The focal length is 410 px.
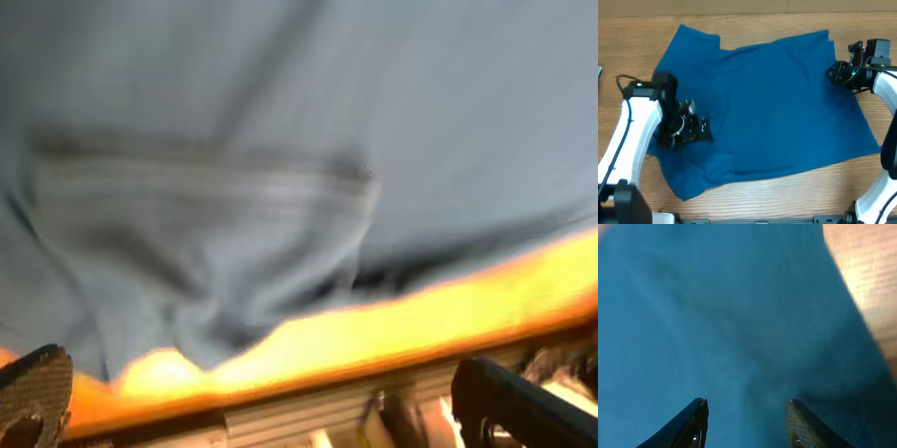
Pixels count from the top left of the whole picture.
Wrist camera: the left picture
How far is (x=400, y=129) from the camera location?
0.218 meters

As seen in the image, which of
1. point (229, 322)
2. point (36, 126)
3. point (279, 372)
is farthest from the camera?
point (279, 372)

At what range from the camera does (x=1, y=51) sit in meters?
0.134

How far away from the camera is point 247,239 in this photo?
0.742 ft

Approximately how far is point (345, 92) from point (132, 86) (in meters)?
0.096

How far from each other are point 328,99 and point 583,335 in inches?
15.96

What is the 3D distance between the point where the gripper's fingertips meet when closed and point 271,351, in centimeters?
21.4

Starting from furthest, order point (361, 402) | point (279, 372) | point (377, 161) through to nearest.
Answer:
1. point (361, 402)
2. point (279, 372)
3. point (377, 161)

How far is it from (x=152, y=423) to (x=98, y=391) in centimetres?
4.2

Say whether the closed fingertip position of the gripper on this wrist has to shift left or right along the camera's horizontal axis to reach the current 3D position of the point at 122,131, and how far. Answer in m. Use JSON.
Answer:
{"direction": "left", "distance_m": 0.066}

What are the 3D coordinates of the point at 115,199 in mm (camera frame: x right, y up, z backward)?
(-86, 11, -183)

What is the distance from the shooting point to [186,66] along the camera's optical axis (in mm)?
160

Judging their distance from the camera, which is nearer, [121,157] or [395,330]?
[121,157]

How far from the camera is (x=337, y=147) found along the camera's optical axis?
21.1 cm

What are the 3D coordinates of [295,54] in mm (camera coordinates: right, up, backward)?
(-2, 73, -174)

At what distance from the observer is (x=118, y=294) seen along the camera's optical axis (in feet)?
0.714

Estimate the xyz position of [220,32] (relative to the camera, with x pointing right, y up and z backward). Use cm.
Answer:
(-3.1, 7.6, -15.8)

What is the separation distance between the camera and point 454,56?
20.3 cm

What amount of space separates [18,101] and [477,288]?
33.7 cm

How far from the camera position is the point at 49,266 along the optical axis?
0.192 m

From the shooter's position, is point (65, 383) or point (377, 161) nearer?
point (65, 383)

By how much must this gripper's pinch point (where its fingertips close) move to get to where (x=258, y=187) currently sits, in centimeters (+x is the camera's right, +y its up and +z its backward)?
(-1.3, 5.3, -11.3)

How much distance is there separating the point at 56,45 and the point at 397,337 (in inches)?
12.46

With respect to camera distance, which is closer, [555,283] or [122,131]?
[122,131]

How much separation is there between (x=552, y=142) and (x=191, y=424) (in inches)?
11.96

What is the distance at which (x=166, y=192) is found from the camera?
19.1 cm

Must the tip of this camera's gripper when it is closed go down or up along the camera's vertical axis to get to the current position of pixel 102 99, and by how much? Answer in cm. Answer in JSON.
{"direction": "up", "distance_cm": 8.4}
